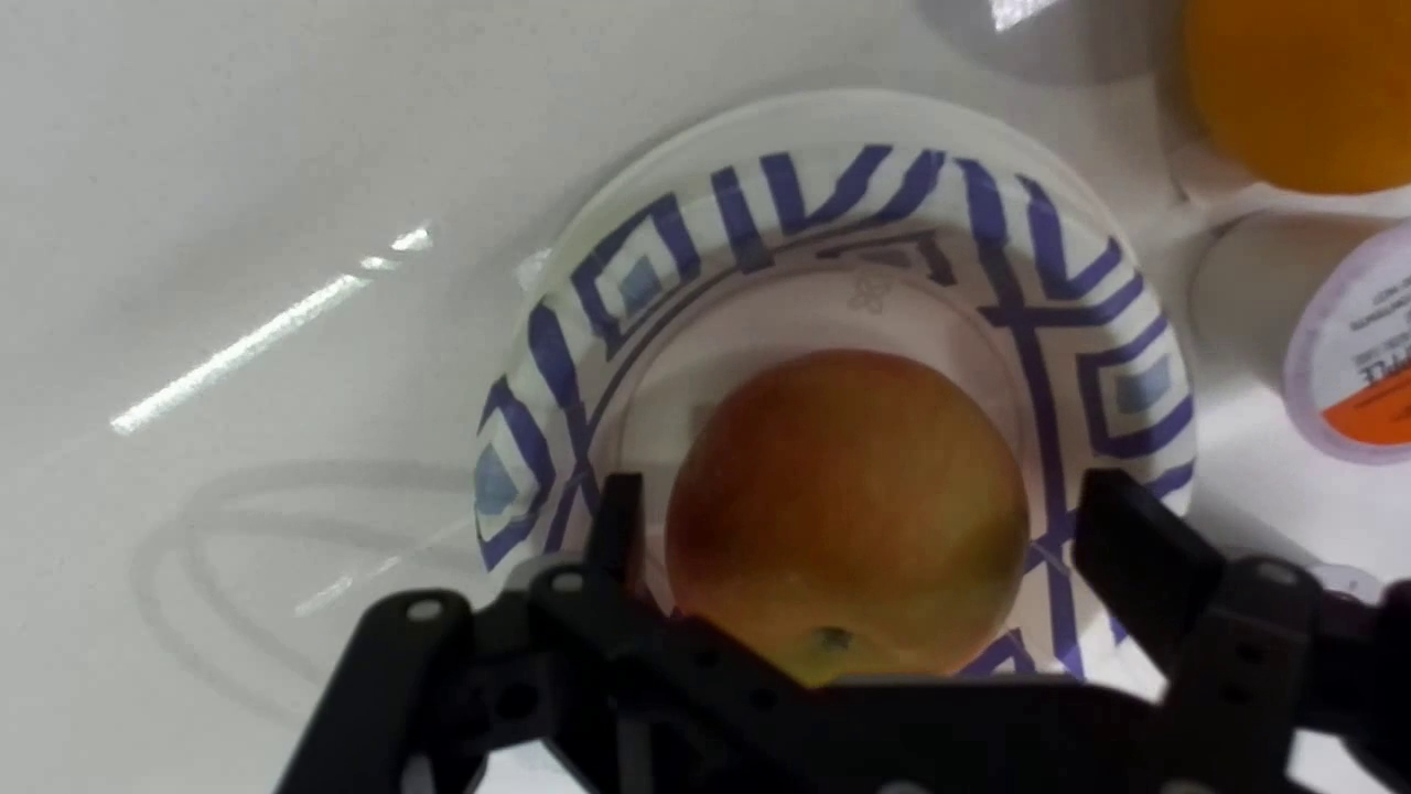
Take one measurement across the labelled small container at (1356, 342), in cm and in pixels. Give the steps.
Real size ≈ 4.5 cm
Opposite edges: (1301, 216), (1301, 431)
Size in the image = 431 - 216 = 215 px
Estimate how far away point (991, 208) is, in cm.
14.4
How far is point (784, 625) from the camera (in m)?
0.15
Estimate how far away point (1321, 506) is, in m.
0.21
